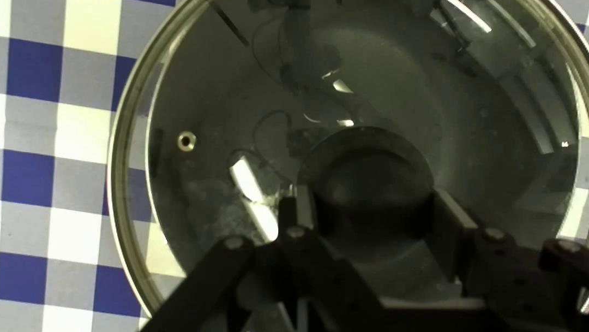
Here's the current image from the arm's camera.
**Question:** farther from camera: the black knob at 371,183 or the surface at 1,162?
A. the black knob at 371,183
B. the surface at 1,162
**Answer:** B.

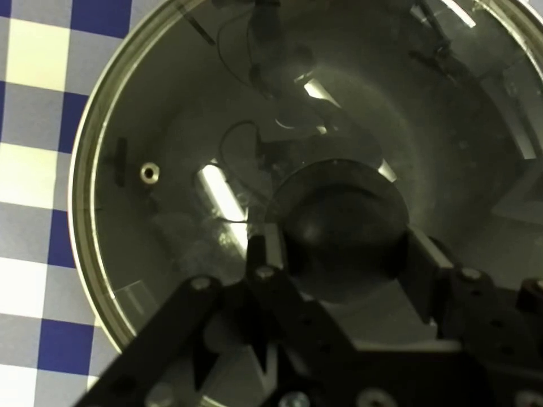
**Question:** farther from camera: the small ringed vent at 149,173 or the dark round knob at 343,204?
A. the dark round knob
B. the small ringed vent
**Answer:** B.

